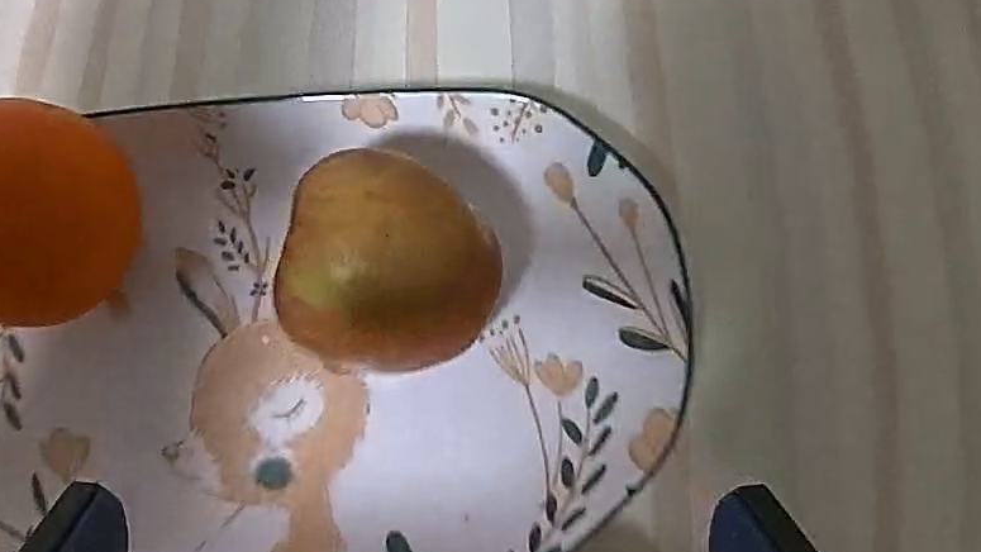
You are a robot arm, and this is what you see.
**Question:** Not the length, the width: how wide is the apple at <385, 258>? Answer in inches. Reply in plain English.
**Answer:** Probably around 2.5 in.

**Question:** Now determine: the oval rabbit-print plate at <423, 503> or the apple at <385, 258>, which is farther from the camera? Reply in plain English.
**Answer:** It's the oval rabbit-print plate.

**Question:** I'd like to know the distance between the oval rabbit-print plate at <423, 503> and the apple at <385, 258>. Answer in inches. Reply in plain English.
**Answer:** Somewhere around 3.3 in.

**Question:** Which of the striped desk at <865, 124> or the large orange at <20, 212> is the shorter distance from the camera? Reply in plain English.
**Answer:** That would be the large orange.

